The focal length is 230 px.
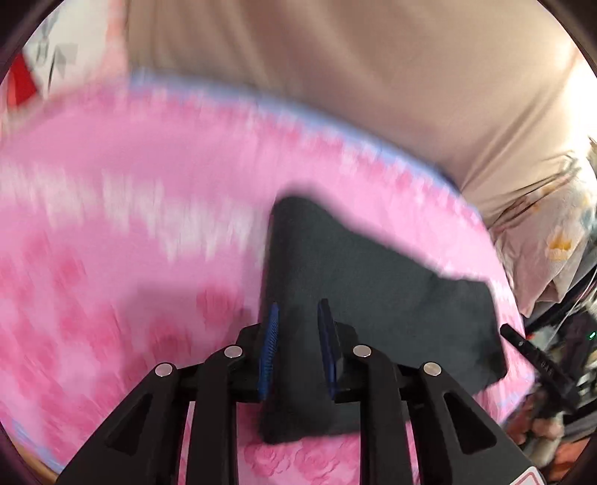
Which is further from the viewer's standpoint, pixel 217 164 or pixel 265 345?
pixel 217 164

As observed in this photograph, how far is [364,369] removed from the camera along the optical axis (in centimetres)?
7.0

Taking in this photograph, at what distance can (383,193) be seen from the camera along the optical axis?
1.244 ft

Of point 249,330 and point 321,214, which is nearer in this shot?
point 249,330

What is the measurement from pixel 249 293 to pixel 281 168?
0.607 feet

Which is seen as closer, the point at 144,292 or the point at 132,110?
the point at 144,292

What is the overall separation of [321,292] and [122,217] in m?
0.20

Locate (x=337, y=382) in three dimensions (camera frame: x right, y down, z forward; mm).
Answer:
(13, 44, 67)

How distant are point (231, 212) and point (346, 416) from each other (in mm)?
207

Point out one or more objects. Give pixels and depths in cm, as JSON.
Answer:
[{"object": "pink rose-print sheet", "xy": [130, 243], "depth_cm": 15.9}, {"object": "pants", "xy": [373, 299], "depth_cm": 20.5}]

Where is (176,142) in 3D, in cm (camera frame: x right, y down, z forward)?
(-15.9, -14.1, 24.4)

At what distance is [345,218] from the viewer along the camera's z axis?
0.942ft

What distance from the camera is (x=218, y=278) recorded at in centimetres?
17.7

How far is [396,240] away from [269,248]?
193mm

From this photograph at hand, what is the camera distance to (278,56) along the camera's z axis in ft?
1.11

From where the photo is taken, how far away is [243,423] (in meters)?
0.12

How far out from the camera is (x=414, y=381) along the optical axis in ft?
0.21

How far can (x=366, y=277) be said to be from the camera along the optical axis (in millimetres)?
214
